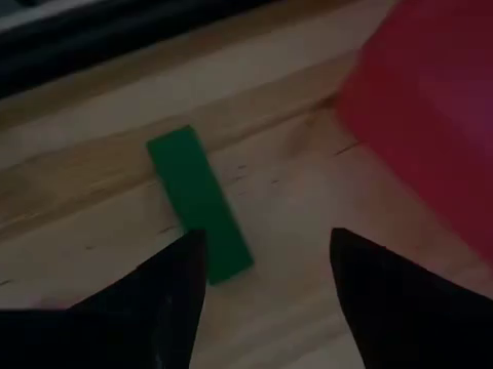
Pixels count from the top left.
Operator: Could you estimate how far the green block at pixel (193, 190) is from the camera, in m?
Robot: 0.154 m
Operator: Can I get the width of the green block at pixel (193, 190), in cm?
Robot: 2.3 cm
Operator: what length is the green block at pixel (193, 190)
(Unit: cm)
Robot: 7.2 cm
